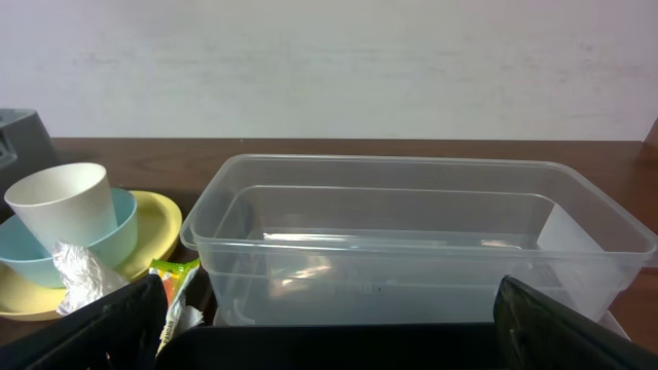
Which direction, left or right, aligns the end effector with the plain round white cup?
Answer: Left
What is the Euclidean distance from the gripper fingertips to the white tissue at pixel column 89, row 279? Give it in mm.
Answer: 236 mm
Which direction, left or right, aligns the end effector with the yellow plate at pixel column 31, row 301?
Answer: Left
